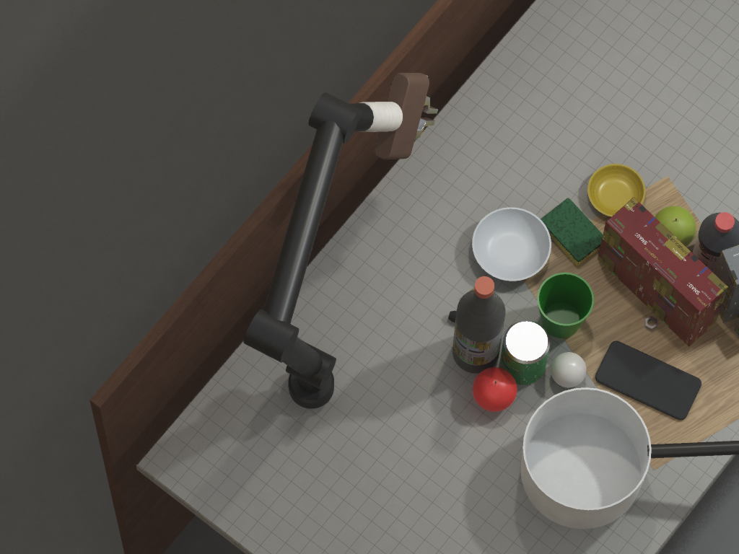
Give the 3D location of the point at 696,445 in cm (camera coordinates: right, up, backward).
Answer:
(50.7, -26.2, -481.9)

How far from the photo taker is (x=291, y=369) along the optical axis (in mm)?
4859

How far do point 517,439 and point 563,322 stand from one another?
21.3cm

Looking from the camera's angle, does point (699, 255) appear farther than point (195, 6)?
No

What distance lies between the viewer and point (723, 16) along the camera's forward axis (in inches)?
205.61

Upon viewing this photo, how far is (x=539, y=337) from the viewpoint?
4.898m

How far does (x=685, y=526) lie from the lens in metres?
5.731

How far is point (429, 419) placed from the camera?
496.3 cm

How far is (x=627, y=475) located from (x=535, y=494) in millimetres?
171

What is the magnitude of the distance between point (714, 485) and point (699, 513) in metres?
0.063

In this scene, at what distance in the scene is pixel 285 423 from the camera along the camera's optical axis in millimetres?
4957

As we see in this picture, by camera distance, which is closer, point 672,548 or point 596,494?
point 596,494

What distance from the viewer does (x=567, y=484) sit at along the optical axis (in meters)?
4.923

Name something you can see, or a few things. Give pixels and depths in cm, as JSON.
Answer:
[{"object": "can", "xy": [525, 351], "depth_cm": 488.9}, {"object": "bowl", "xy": [512, 244], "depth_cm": 506.6}]

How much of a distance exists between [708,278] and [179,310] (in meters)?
0.833

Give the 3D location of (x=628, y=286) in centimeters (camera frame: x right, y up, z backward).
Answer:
(42.0, -1.6, -503.9)

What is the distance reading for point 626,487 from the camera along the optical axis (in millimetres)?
4922

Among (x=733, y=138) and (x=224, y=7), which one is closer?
(x=733, y=138)
